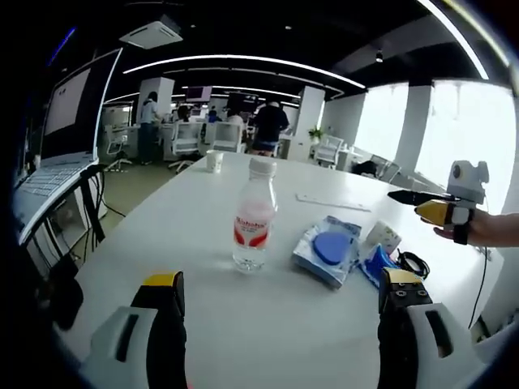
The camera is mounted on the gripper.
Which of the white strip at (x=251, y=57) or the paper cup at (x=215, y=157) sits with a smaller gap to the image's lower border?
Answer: The paper cup.
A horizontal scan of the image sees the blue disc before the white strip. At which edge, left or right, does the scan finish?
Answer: Left.
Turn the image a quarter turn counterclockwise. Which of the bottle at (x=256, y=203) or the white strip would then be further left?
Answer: The white strip.
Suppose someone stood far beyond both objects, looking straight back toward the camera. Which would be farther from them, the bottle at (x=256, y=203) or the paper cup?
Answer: The bottle.
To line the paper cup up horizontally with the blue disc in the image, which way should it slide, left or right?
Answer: Right.
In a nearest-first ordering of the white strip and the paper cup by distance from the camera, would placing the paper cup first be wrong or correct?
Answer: Correct.
